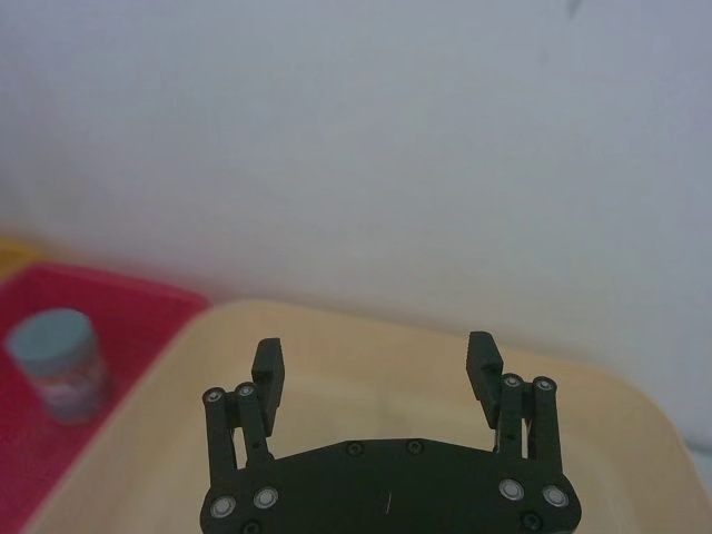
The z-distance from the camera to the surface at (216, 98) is 30.7 centimetres.
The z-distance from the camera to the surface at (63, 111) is 35.0 centimetres.
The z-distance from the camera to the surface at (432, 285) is 34.2 centimetres.
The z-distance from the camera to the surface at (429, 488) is 10.1 centimetres.
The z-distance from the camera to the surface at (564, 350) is 34.2 centimetres.
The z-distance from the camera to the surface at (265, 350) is 16.5 centimetres.
